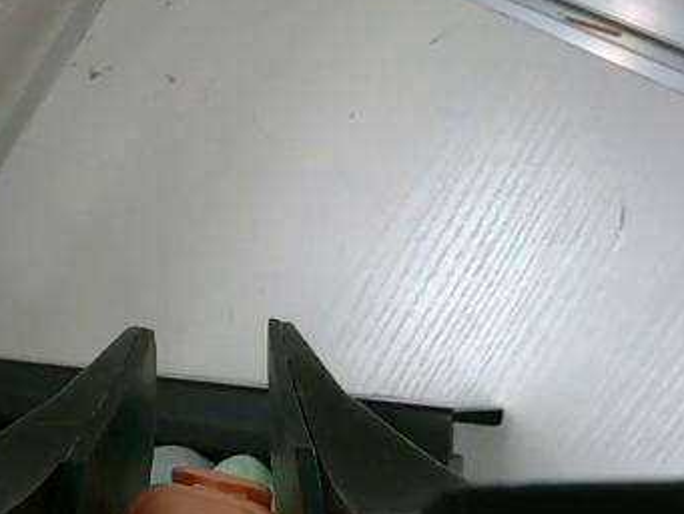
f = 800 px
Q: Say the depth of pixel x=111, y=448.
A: Pixel x=111, y=448 sits about 9.5 cm away.
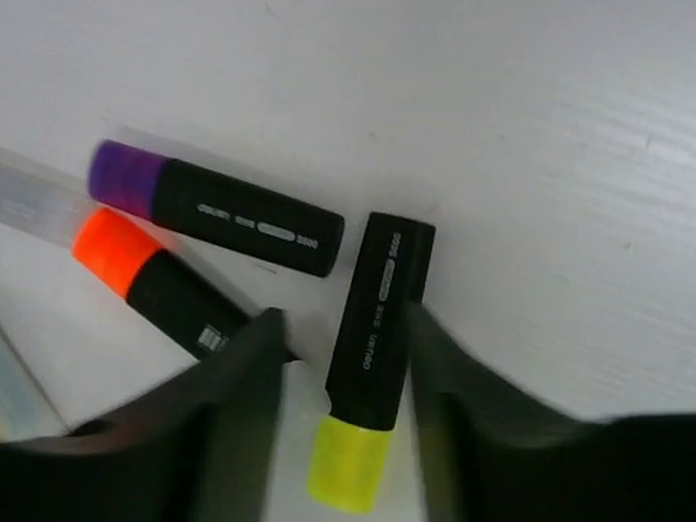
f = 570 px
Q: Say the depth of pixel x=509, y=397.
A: Pixel x=509, y=397 sits about 8.6 cm away.
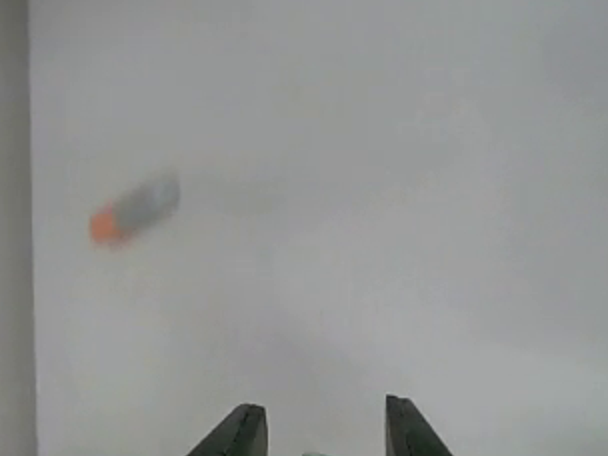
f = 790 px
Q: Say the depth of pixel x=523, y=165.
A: Pixel x=523, y=165 sits about 30.9 cm away.
